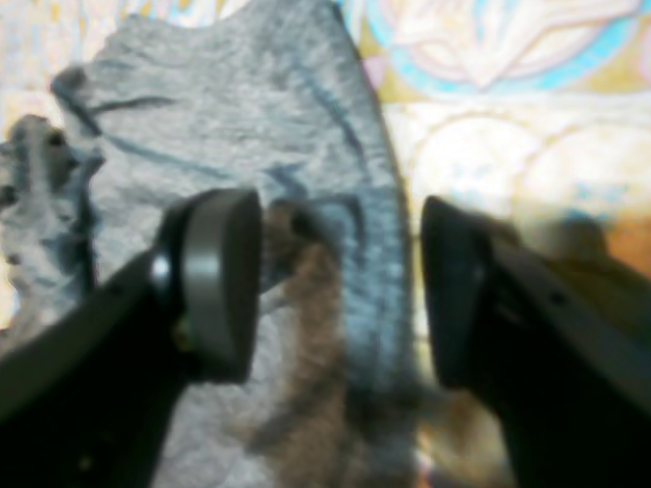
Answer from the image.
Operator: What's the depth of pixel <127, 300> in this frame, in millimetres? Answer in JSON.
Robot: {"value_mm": 78}
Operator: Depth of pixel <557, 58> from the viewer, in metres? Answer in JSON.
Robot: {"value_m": 0.097}
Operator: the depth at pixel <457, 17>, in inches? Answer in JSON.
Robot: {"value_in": 4.4}
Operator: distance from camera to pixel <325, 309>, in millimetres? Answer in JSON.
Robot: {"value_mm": 125}
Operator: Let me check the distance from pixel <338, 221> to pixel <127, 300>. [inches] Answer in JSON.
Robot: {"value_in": 2.3}
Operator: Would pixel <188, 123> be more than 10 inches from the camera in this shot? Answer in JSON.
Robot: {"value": false}
